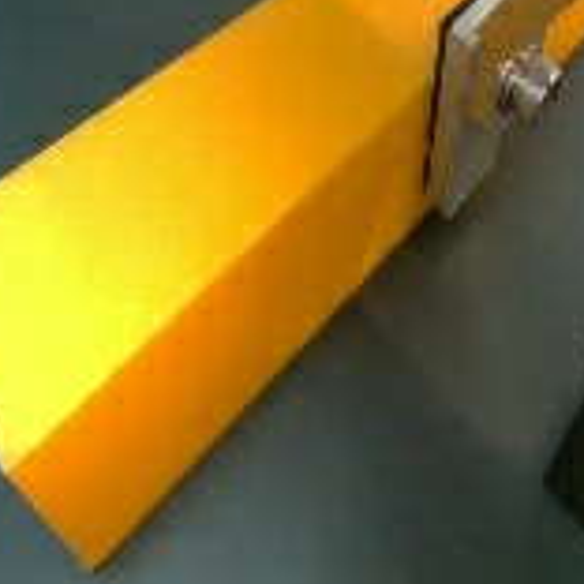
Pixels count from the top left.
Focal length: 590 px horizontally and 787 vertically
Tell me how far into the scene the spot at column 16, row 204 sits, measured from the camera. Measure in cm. It's 9.9 cm away.
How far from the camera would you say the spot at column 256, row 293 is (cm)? Looks like 10.2 cm.
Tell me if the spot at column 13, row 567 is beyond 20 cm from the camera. no
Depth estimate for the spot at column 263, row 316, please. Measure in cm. 10.8 cm or so.
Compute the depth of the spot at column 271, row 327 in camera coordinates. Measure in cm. It's about 11.1 cm away.
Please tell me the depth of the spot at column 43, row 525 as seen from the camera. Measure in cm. That's 11.6 cm.
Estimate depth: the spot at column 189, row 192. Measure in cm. Roughly 9.9 cm.
